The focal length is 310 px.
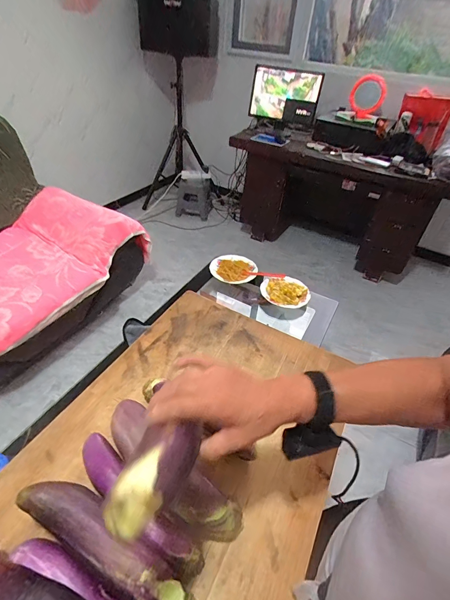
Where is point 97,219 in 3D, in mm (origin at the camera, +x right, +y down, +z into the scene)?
(-630, -400, 1548)

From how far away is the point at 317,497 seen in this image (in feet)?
1.516

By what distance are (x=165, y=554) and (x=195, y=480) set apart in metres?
0.085

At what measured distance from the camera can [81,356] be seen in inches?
60.24

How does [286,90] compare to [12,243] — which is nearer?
[12,243]

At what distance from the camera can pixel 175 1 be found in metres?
1.759

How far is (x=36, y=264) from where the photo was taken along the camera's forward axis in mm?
1403

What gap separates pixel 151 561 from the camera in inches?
13.94

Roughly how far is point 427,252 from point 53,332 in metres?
2.586

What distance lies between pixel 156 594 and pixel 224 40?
2.580 metres

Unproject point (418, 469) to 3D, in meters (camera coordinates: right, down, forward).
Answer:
(0.176, 0.154, 0.284)

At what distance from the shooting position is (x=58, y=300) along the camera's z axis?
1.261 metres

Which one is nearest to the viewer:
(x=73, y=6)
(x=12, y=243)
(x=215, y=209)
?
(x=12, y=243)

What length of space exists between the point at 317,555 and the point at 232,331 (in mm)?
547

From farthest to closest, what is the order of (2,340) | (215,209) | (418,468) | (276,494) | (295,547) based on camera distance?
(215,209), (2,340), (276,494), (295,547), (418,468)

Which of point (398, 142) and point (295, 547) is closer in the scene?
point (295, 547)

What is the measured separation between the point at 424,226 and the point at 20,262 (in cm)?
239.7

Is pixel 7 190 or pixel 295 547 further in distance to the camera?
pixel 7 190

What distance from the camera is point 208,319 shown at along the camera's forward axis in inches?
27.73

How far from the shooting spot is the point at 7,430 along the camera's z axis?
4.184 ft

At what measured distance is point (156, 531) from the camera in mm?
390

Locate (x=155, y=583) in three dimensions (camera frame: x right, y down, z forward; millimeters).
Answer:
(-76, 309, 341)

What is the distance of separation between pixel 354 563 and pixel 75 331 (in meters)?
1.552
